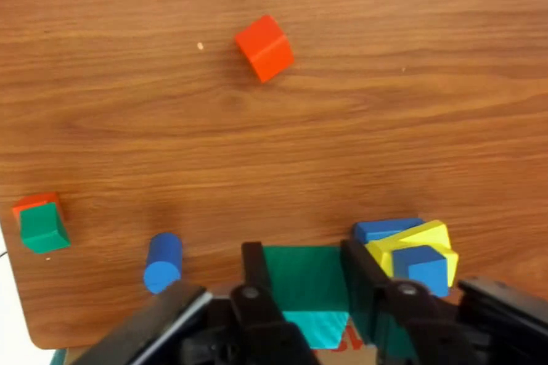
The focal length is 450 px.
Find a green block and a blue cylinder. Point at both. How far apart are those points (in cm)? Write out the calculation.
Green block: at (43, 233), depth ~ 34.2 cm
Blue cylinder: at (164, 258), depth ~ 35.2 cm
Difference across the image ~ 9.2 cm
Depth difference = 35.2 - 34.2 = 1.0 cm
Straight-line distance = sqrt(difference across the image**2 + depth difference**2) = sqrt(9.2**2 + 1.0**2) = 9.3 cm
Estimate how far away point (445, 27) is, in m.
0.36
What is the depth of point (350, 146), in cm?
38.3
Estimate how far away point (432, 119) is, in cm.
38.0
